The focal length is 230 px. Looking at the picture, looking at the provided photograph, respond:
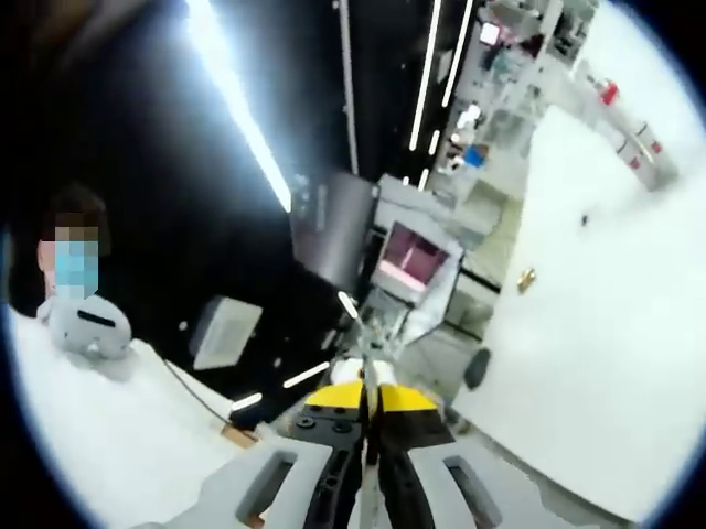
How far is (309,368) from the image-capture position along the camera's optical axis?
207.13 inches

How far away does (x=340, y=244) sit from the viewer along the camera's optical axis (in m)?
0.87

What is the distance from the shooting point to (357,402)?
8.4 cm

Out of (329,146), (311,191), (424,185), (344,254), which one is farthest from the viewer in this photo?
(424,185)

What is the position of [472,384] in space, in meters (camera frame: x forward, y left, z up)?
(0.425, -0.224, -0.229)

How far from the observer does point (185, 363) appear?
2.10 m

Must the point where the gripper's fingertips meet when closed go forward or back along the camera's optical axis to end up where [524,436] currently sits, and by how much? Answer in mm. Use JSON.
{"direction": "forward", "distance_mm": 73}

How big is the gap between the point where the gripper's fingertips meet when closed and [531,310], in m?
0.39

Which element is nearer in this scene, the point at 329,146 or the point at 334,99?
the point at 334,99

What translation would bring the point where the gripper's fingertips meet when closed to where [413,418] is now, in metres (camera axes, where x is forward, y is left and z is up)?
(-0.054, -0.005, 0.003)

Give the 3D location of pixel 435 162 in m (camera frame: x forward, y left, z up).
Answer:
(4.679, -1.524, 2.570)

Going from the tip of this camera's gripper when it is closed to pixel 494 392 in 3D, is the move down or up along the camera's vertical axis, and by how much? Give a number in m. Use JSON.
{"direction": "down", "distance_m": 0.158}

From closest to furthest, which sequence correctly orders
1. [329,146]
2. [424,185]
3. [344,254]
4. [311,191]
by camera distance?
[311,191]
[344,254]
[329,146]
[424,185]

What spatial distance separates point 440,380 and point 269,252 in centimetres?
251.7

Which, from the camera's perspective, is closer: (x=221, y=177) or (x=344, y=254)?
(x=344, y=254)

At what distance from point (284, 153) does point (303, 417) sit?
2.84 metres

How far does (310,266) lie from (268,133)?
181.0 cm

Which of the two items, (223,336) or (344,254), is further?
(223,336)

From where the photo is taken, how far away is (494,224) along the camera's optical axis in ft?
10.40

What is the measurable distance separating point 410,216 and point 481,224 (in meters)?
3.04

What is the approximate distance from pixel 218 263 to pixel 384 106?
3568mm

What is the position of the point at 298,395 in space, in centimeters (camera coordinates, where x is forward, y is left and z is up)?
(495.0, 166.1, -285.9)

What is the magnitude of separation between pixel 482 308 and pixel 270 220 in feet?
8.33

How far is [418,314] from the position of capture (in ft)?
2.90

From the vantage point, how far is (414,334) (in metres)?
0.82

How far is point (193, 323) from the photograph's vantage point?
2.10 metres

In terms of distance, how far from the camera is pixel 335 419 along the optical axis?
73mm
